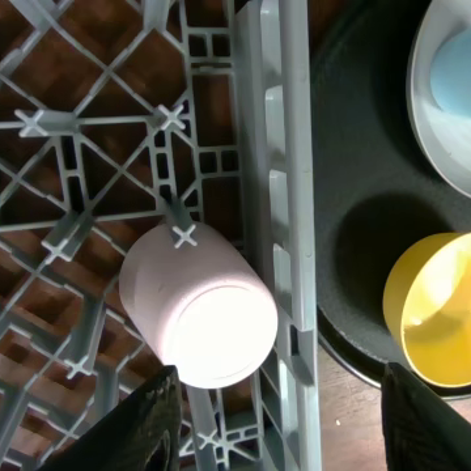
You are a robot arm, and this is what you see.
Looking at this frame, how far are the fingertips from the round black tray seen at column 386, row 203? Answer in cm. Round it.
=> 25 cm
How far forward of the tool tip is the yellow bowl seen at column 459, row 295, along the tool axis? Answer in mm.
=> 229 mm
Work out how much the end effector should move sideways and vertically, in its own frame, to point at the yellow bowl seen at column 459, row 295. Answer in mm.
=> right by 148 mm; down by 130 mm
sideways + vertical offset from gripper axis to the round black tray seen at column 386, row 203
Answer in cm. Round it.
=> right by 8 cm; down by 5 cm
